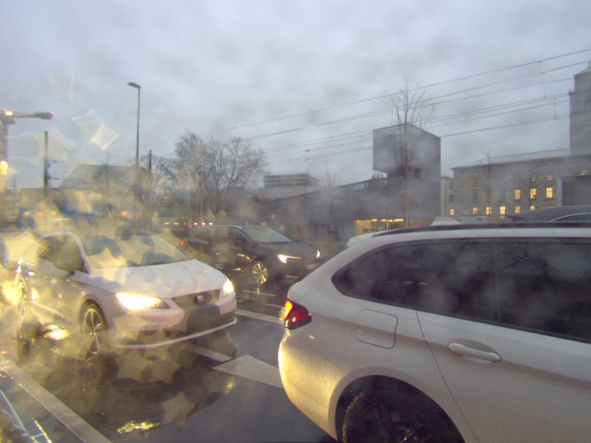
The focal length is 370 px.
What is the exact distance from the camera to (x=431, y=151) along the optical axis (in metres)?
46.9

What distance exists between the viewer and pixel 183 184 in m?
66.1

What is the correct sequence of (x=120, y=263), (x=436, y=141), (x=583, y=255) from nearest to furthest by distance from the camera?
1. (x=583, y=255)
2. (x=120, y=263)
3. (x=436, y=141)

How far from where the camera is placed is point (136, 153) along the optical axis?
64.2 ft

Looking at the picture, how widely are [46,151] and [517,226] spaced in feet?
133

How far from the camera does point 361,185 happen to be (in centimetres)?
4631

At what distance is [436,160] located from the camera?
158 feet

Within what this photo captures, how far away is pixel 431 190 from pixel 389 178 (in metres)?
5.45

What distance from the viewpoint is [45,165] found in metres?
33.9

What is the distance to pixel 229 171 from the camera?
72198 mm

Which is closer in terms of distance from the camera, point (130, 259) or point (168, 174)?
point (130, 259)

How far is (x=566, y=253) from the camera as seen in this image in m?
1.68

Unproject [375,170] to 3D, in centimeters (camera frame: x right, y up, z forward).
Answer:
(981, 609, 4502)

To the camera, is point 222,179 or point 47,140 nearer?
point 47,140

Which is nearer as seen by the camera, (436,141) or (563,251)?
(563,251)

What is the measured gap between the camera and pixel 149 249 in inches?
249

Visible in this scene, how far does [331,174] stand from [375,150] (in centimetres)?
2112

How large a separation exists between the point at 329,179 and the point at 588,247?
2465 centimetres

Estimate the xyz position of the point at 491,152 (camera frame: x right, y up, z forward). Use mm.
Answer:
(10556, 3601, 19698)

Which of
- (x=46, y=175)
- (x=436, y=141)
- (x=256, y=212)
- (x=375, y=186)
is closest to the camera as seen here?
(x=46, y=175)

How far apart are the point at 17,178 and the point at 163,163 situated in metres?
38.4

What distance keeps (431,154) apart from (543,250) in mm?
48796

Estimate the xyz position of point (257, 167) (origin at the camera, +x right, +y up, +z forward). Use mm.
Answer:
(-8106, 11117, 78473)
